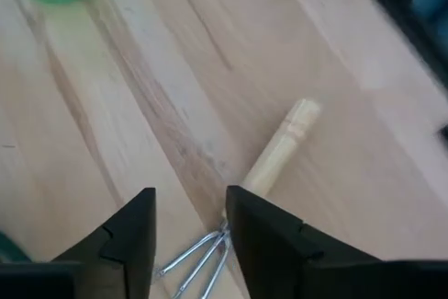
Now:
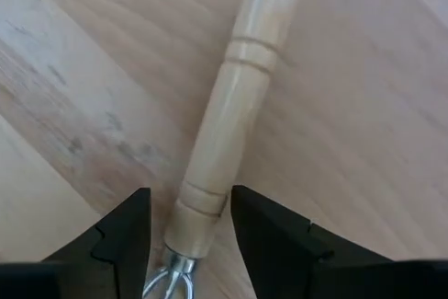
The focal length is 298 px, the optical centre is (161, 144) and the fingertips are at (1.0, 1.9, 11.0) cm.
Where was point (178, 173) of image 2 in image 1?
[236, 181]
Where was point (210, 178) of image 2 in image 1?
[255, 186]
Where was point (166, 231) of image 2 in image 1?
[223, 210]
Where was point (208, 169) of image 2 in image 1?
[255, 184]
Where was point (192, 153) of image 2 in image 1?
[248, 173]
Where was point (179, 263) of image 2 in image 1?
[222, 231]
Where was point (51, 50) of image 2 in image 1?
[186, 100]
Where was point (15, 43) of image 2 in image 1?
[168, 91]
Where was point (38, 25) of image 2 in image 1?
[183, 86]
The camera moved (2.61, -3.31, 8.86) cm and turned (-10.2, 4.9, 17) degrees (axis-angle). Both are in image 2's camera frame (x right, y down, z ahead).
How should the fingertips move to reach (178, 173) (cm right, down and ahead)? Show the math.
Match in image 1: (236, 181)
Lens distortion: small
With the camera's turn undone = (236, 181) rotated by (10.2, -4.9, -17) degrees = (209, 109)
Disparity in y = 109 - 173 = -64 px
Pixels from centre = 109 - 144 = -35 px
Depth = (focal length * move down - pixels from centre * move ahead) / disparity = (298 * (-3.31) - (-35) * 8.86) / (-64) = (-986.38 - (-310.1)) / (-64) = -676.28 / (-64) = 10.6 cm
Right of the camera = (x - centre x) * depth / focal length = (178 - 161) * 10.6 / 298 = 0.6 cm
Down from the camera = (y - centre y) * depth / focal length = (173 - 144) * 10.6 / 298 = 1.0 cm
From the fingertips = (right, down, depth) - fingertips = (0.6, 1.0, 10.6) - (1.0, 1.9, 11.0) = (-0.4, -0.9, -0.4) cm
Between the fingers? yes
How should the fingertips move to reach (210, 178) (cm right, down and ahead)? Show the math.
Match in image 1: (255, 186)
Lens distortion: small
With the camera's turn undone = (255, 186) rotated by (10.2, -4.9, -17) degrees = (228, 108)
Disparity in y = 108 - 178 = -70 px
Pixels from centre = 108 - 144 = -36 px
Depth = (focal length * move down - pixels from centre * move ahead) / disparity = (298 * (-3.31) - (-36) * 8.86) / (-70) = (-986.38 - (-318.96)) / (-70) = -667.42 / (-70) = 9.5 cm
Right of the camera = (x - centre x) * depth / focal length = (210 - 161) * 9.5 / 298 = 1.6 cm
Down from the camera = (y - centre y) * depth / focal length = (178 - 144) * 9.5 / 298 = 1.1 cm
From the fingertips = (right, down, depth) - fingertips = (1.6, 1.1, 9.5) - (1.0, 1.9, 11.0) = (0.6, -0.8, -1.5) cm
Between the fingers? maybe
